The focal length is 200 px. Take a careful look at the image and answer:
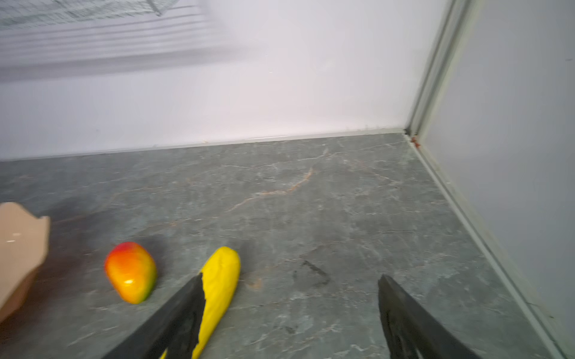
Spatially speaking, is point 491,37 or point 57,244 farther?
point 57,244

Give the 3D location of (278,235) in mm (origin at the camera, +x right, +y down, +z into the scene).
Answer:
(-17, 92, 314)

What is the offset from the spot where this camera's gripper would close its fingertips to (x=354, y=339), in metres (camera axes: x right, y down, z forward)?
(0.071, 0.121, 0.127)

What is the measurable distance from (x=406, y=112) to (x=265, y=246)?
17.27 inches

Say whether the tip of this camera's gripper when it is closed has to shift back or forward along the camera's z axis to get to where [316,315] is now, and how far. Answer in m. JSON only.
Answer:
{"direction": "forward", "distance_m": 0.144}

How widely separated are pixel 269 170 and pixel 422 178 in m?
0.290

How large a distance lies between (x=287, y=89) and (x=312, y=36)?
0.106 meters

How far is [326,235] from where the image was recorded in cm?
30.8

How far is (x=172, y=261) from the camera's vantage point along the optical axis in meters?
0.300

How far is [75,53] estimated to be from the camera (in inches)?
15.96

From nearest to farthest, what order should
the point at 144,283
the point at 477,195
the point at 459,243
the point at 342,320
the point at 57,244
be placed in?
the point at 342,320
the point at 144,283
the point at 459,243
the point at 477,195
the point at 57,244

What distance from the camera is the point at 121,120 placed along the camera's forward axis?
494mm

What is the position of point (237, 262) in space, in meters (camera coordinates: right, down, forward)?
(-0.066, 0.106, 0.254)

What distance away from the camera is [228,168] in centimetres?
43.1

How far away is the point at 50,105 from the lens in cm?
47.0

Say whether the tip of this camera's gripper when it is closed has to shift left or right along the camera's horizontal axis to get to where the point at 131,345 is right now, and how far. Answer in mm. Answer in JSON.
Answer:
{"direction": "left", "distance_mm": 46}

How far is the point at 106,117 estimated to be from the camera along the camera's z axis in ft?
1.606

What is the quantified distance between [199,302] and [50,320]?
336 mm

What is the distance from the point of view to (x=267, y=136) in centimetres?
52.3

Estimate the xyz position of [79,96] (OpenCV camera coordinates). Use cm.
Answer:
(-47.9, -16.2, 45.7)

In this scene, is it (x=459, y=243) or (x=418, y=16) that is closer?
(x=459, y=243)

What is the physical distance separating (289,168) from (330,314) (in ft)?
0.811

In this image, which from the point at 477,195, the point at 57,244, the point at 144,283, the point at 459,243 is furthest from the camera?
the point at 57,244

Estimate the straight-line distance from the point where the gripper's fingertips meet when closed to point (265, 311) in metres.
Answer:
0.189

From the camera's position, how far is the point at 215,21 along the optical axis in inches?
14.78

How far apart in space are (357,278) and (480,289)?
0.470 ft

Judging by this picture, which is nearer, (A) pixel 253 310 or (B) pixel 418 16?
(A) pixel 253 310
